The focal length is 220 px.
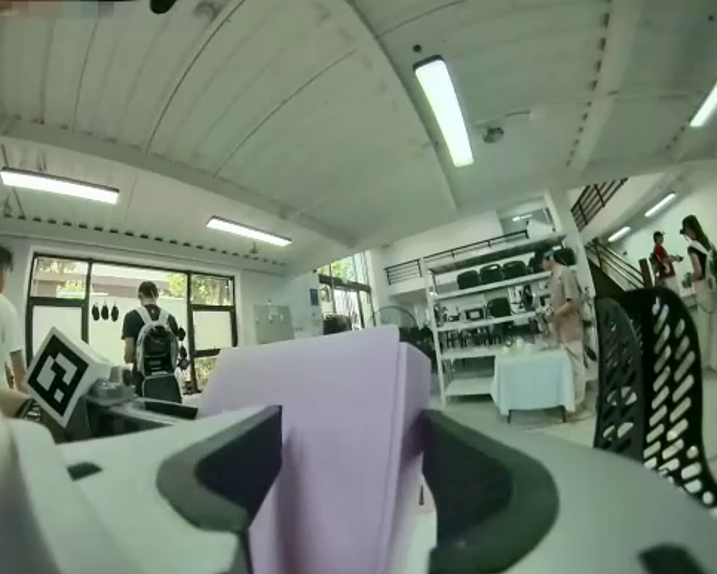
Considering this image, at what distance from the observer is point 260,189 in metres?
2.43

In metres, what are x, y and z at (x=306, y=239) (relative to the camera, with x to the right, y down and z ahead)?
(-0.944, -0.874, 4.009)

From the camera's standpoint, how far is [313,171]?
2.33 metres

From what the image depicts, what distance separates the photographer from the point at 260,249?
4.05m

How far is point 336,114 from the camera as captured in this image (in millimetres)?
1668

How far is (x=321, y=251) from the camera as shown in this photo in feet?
14.80

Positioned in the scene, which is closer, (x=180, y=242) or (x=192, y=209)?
(x=192, y=209)

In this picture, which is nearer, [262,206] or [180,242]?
[262,206]

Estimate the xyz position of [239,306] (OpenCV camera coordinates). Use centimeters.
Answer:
(-229.5, 35.2, 401.5)

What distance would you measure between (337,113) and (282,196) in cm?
131.4

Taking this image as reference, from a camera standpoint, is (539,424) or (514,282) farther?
(514,282)

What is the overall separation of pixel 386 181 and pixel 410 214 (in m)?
1.05

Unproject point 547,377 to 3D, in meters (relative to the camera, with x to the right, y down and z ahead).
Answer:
(1.620, 0.744, 1.504)

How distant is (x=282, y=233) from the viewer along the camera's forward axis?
361.2 cm

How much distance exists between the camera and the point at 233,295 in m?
4.16

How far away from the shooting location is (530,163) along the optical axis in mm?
2423

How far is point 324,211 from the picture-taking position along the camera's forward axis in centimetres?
317.0

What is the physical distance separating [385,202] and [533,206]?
6873 mm

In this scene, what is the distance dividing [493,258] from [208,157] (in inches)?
136.67

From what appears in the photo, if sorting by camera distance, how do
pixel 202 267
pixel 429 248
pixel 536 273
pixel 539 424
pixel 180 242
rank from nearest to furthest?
pixel 539 424, pixel 536 273, pixel 180 242, pixel 202 267, pixel 429 248

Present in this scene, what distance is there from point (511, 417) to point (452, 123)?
2680 millimetres

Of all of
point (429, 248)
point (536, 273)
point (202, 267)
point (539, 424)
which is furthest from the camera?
point (429, 248)

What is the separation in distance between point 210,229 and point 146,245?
1.09 m
